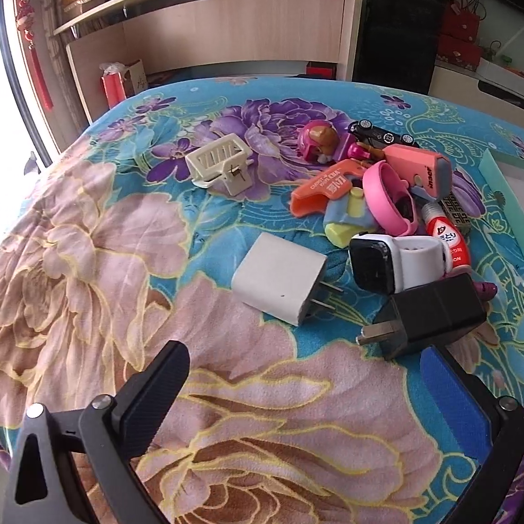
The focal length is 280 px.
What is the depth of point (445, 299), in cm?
12.5
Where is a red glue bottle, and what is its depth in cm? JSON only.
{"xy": [439, 227], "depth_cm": 18.8}
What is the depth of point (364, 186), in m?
0.189
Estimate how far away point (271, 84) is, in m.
0.372
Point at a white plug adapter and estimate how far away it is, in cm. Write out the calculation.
Pixel: (278, 276)
Edges: (273, 316), (304, 247)
Span in pixels = sqrt((304 - 273)^2 + (316 - 247)^2) = 76 px
Real span ≈ 4.2 cm
Depth = focal length * real span / span in pixels = 280 * 4.2 / 76 = 15.5 cm
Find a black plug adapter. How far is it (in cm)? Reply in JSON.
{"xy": [437, 313], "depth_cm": 12.2}
